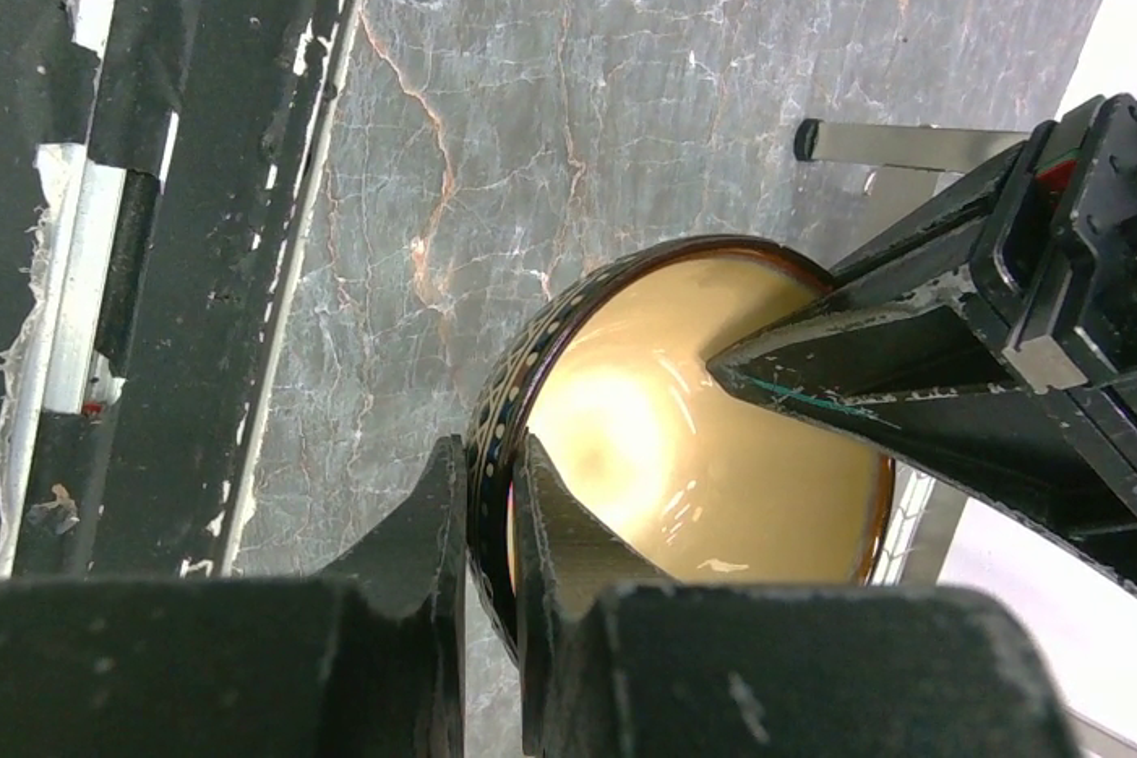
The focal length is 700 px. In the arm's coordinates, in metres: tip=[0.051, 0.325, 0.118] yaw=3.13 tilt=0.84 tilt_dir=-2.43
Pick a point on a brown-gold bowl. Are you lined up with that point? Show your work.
Brown-gold bowl: pixel (742, 497)
Going straight down, the gripper lands at: (280, 327)
Error right in the image ≈ 0.073 m
Error up in the image ≈ -0.032 m
Image right, in the arm's axes = (cos(yaw), sin(yaw)) = (cos(3.13), sin(3.13)) = (-1.000, 0.012)
Image up, in the arm's axes = (-sin(yaw), cos(yaw)) = (-0.012, -1.000)
Move = error right × image right + error up × image up = 0.073 × (-1.000, 0.012) + (-0.032) × (-0.012, -1.000) = (-0.073, 0.033) m
New position = tip + move = (0.051, 0.325) + (-0.073, 0.033) = (-0.022, 0.358) m
Length of the move = √((-0.073)² + 0.033²) = 0.080 m
Lined up (within 0.02 m)? 0.080 ≥ 0.02, so no
